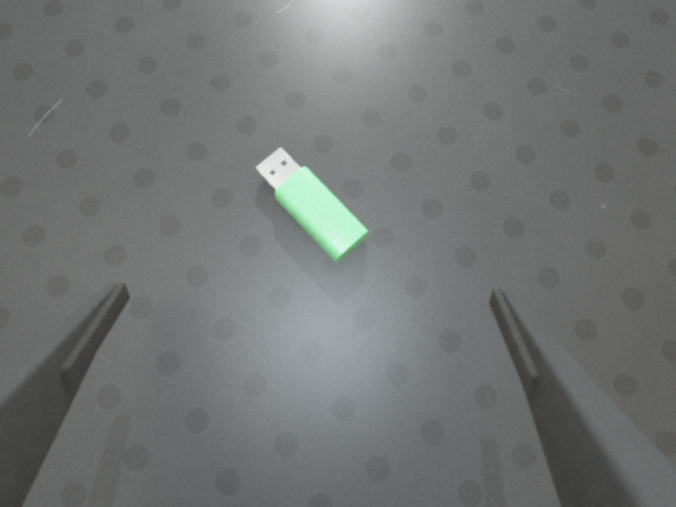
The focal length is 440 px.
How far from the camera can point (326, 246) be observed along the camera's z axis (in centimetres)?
14.7

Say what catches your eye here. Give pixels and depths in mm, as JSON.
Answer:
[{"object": "plug", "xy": [312, 205], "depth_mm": 149}]

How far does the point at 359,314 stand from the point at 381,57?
10.3 cm

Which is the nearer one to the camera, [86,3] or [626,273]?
[626,273]

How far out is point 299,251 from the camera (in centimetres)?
15.6

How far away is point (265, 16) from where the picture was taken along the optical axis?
0.18 metres

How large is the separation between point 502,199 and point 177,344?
127 millimetres

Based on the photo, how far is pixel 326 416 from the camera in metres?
0.14

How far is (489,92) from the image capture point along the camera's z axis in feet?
0.56

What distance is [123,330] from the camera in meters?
0.15

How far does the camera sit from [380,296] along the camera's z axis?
0.15m

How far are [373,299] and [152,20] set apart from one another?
0.470ft

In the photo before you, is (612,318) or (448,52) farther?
(448,52)

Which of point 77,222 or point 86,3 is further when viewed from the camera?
point 86,3

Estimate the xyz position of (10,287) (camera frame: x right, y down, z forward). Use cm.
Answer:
(-11.4, 1.2, 15.1)

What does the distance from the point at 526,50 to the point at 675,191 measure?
0.08 meters

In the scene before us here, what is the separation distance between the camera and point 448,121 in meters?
0.17

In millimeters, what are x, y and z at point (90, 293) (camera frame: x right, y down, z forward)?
(-86, 14, 151)
